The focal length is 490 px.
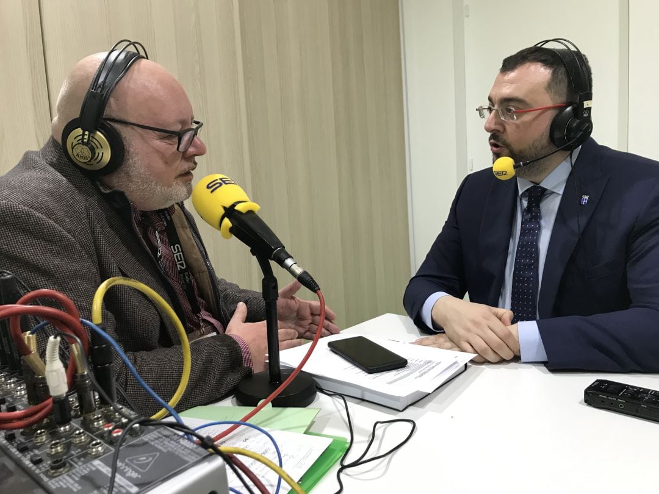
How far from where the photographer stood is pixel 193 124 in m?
1.29

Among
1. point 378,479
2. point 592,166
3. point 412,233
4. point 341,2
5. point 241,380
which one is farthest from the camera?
point 412,233

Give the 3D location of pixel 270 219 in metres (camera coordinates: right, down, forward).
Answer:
(-0.30, -0.14, 2.53)

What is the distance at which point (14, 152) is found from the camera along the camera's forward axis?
1.62m

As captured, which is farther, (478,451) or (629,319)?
(629,319)

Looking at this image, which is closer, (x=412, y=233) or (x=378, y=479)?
(x=378, y=479)

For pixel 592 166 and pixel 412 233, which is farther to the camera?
pixel 412 233

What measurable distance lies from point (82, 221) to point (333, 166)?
6.40ft

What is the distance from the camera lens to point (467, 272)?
65.4 inches

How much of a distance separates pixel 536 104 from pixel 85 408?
146 cm

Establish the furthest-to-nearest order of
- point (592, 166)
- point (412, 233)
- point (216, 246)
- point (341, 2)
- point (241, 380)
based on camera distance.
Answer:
point (412, 233), point (341, 2), point (216, 246), point (592, 166), point (241, 380)

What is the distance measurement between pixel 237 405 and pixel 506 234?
99 centimetres

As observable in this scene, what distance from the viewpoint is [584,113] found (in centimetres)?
143

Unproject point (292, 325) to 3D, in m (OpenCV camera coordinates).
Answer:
(-0.10, 0.21, 1.33)

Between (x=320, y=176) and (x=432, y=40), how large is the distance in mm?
1303

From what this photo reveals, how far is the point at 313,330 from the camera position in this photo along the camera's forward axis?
1359mm

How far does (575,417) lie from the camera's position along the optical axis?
84 cm

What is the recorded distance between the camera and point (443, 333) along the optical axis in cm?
132

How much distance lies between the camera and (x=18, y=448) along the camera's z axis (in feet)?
1.53

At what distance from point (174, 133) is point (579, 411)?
1.05 m

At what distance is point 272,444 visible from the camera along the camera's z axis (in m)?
0.75

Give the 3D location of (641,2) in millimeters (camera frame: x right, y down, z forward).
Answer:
(1545, -1210, 2449)

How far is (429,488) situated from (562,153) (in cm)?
121
